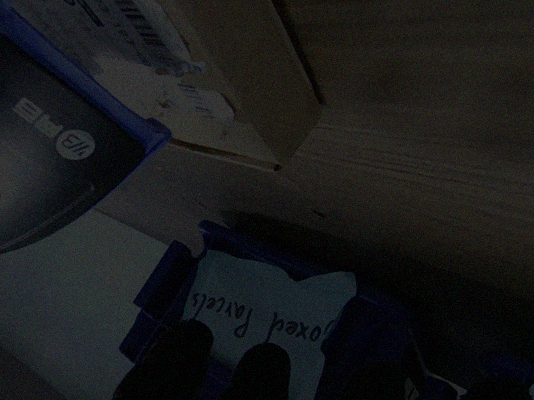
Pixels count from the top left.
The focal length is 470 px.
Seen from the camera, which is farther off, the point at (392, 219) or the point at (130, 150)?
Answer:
The point at (392, 219)
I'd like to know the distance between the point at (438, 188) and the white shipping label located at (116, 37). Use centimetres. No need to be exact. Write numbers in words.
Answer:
Fourteen centimetres
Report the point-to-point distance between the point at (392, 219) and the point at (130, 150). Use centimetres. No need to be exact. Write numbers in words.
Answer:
Sixteen centimetres
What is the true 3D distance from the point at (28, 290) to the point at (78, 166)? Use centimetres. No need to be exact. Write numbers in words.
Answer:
Ninety-six centimetres
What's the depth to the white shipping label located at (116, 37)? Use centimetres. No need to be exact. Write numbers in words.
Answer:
Sixteen centimetres
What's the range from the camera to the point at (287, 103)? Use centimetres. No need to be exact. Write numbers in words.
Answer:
Seventeen centimetres
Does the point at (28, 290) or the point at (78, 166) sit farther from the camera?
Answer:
The point at (28, 290)
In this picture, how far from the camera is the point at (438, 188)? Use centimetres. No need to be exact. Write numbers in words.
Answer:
Twenty-one centimetres
